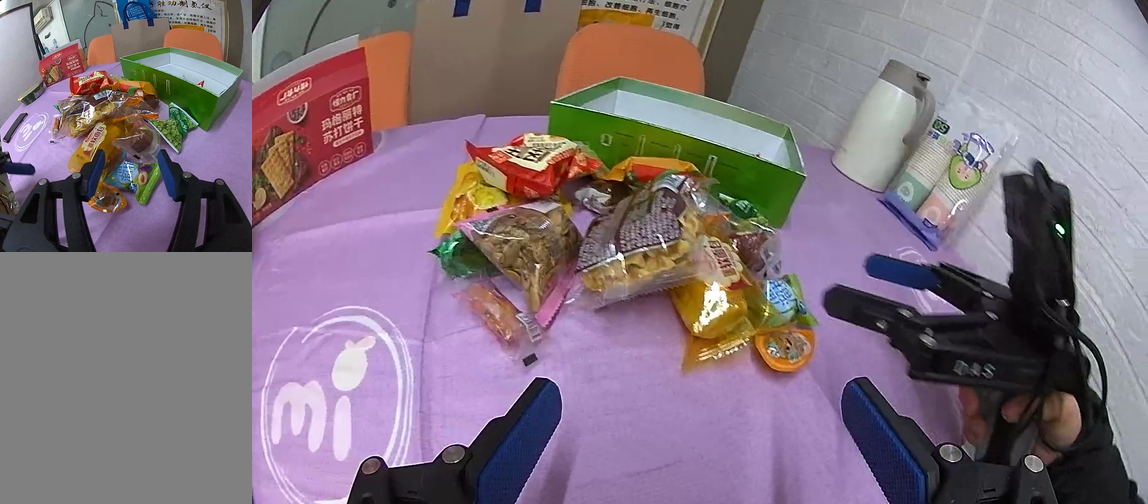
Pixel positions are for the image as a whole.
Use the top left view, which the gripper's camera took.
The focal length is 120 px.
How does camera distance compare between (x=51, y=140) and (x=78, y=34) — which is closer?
(x=51, y=140)

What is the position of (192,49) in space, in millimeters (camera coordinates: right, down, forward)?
(359, -411, 471)

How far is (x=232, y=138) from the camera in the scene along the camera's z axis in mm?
138

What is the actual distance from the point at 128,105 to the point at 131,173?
93 mm

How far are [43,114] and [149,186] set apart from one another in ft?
1.17

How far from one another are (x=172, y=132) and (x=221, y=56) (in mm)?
644

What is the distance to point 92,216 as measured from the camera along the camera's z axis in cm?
11.2

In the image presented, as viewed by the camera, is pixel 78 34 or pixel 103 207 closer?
pixel 103 207

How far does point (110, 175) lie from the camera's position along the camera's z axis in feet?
0.42

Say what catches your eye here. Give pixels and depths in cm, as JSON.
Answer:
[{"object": "red cracker box", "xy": [62, 66], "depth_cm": 45.4}, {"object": "blue-green plum packet", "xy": [134, 178], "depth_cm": 11.8}, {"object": "tin", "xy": [32, 94], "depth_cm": 39.9}, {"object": "brown paper bag", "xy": [140, 37], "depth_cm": 63.6}, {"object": "green pea packet", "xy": [171, 130], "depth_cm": 15.1}, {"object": "open green box", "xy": [184, 95], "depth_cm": 16.8}]

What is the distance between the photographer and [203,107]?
145 mm

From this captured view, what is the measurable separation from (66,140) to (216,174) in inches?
10.01

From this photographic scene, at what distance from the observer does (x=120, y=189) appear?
0.13m

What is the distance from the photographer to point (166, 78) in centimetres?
18.4

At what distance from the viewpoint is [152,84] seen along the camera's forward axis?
232 mm

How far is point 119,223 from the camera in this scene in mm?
103

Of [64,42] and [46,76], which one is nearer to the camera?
[46,76]

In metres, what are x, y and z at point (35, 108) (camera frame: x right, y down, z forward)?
(-0.351, -0.062, 0.359)
